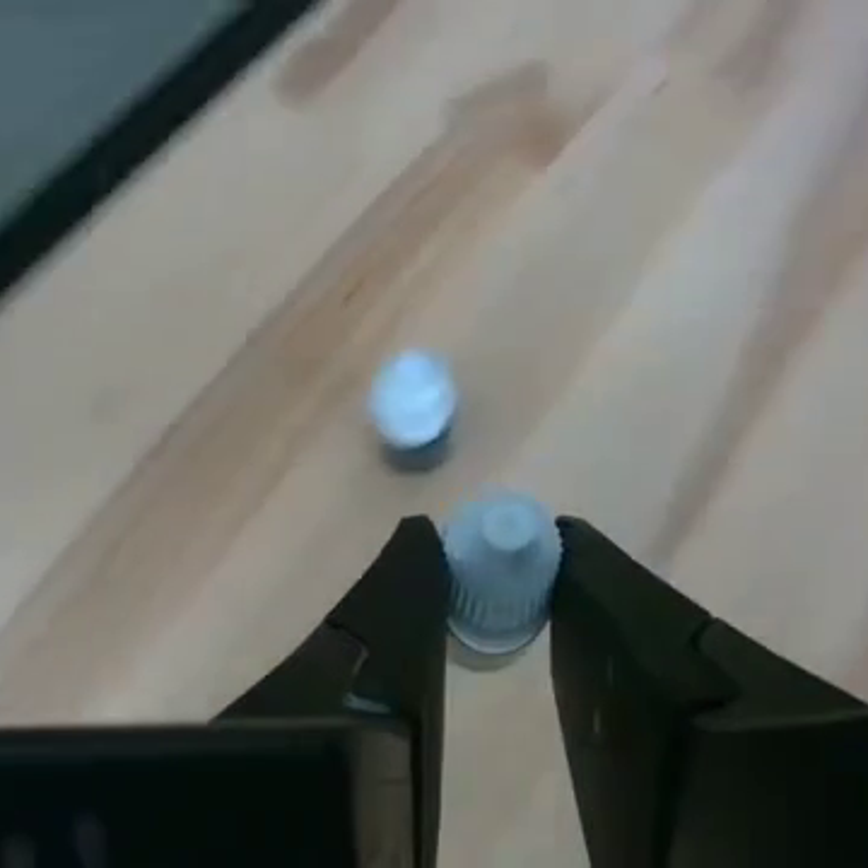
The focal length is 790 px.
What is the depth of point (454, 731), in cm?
17.9
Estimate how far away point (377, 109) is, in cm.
24.2
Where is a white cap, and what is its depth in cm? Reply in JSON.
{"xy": [500, 531], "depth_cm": 9.4}
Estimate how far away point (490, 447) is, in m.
0.203
